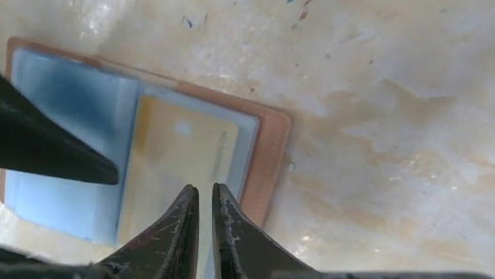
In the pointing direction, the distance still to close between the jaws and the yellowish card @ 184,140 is 4.8 cm.
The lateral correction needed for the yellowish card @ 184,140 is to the left.
